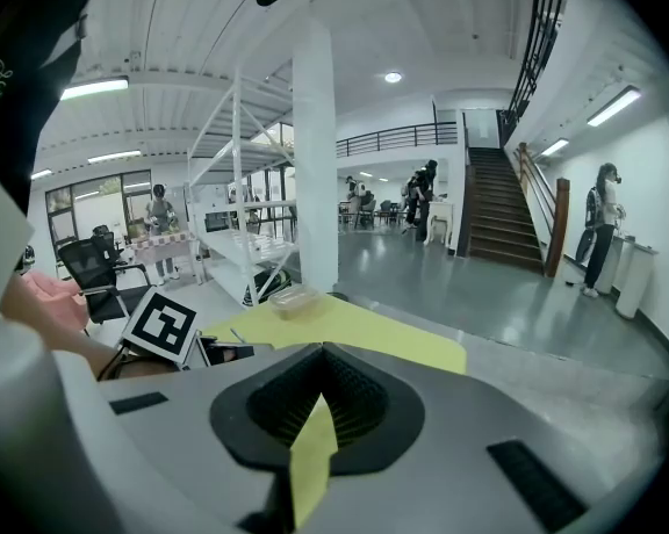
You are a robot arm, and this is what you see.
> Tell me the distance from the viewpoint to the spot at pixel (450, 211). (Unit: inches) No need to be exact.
102 in
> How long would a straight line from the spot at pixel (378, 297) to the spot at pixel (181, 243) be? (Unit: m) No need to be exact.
2.50 m
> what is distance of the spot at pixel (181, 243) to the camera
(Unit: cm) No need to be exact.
184 cm
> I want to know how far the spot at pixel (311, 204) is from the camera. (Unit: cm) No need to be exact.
121 cm
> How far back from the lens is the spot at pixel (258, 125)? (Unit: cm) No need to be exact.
92 cm
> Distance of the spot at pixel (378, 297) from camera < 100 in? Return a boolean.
true
